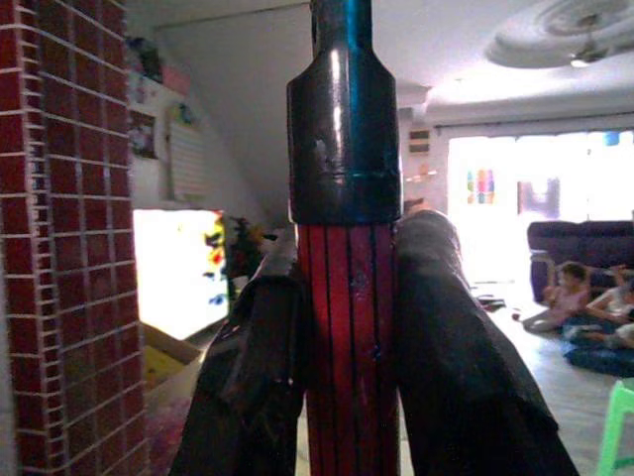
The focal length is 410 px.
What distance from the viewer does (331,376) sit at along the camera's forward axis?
0.08 meters

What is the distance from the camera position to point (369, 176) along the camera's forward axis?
0.228 ft

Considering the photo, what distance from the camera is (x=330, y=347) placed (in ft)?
0.25

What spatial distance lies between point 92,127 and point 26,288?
9.34 inches

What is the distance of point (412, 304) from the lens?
0.238 feet

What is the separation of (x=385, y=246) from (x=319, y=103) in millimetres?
28

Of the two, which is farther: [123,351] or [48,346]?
[123,351]

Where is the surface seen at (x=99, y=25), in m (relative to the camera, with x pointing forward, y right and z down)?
(0.588, -0.323, -0.308)

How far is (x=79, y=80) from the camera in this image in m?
0.55

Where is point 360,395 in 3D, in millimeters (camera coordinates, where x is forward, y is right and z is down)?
(77, 8, 31)

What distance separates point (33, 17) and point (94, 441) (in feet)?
1.81

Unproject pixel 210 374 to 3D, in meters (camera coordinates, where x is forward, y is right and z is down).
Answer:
(0.062, -0.017, 0.021)

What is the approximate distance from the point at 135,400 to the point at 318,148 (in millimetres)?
706

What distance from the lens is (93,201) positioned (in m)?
0.57

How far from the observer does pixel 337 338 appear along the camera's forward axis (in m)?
0.07

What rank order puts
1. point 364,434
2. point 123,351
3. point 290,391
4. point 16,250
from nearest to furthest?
point 290,391
point 364,434
point 16,250
point 123,351

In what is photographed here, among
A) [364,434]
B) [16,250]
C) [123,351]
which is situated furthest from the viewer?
[123,351]

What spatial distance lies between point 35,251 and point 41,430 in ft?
0.70

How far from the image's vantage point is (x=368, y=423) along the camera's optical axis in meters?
0.08

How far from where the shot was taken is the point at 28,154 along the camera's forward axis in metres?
0.48

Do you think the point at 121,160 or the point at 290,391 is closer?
the point at 290,391

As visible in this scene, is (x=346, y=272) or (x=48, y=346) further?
(x=48, y=346)

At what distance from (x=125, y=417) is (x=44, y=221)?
0.33 meters
